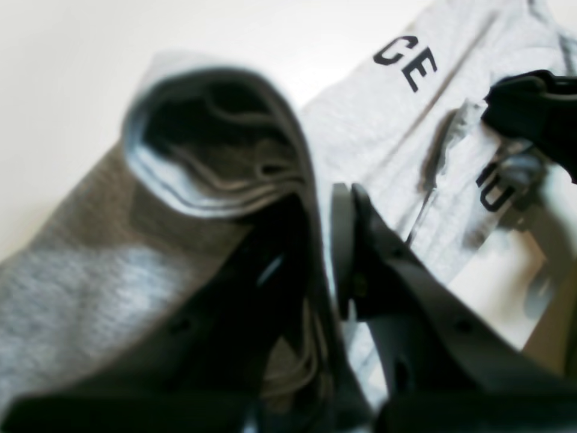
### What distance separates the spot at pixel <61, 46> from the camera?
173 millimetres

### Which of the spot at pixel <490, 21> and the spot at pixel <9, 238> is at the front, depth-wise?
the spot at pixel <9, 238>

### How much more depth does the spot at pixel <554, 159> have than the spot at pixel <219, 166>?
94 millimetres

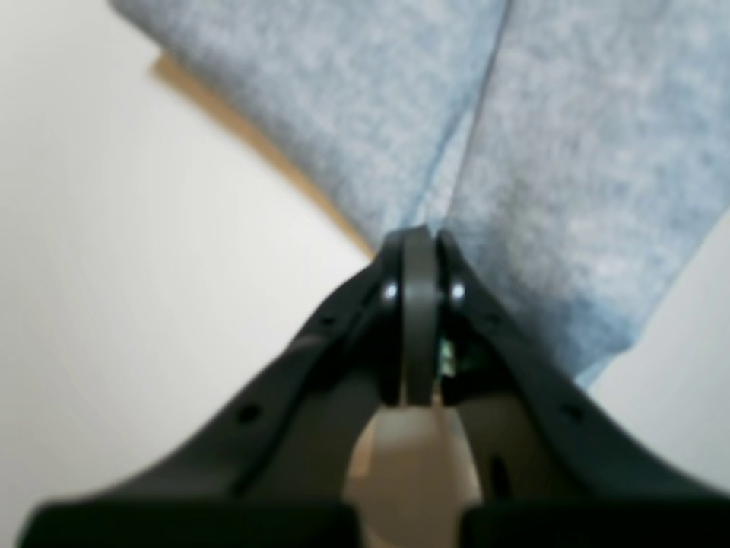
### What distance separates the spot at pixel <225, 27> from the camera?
118 millimetres

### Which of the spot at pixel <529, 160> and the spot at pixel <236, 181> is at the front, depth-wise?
the spot at pixel <529, 160>

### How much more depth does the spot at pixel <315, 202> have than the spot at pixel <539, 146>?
23 millimetres

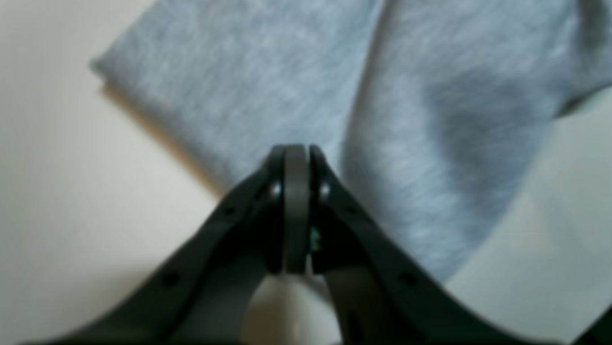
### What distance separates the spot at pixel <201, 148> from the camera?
134 millimetres

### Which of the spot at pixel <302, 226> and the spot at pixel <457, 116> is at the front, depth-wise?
the spot at pixel <302, 226>

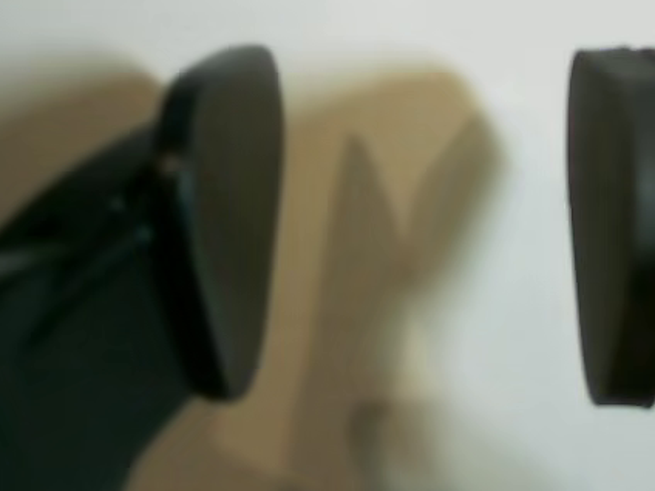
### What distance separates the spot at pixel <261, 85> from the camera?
111 millimetres

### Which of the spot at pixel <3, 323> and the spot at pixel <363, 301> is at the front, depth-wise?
the spot at pixel <3, 323>

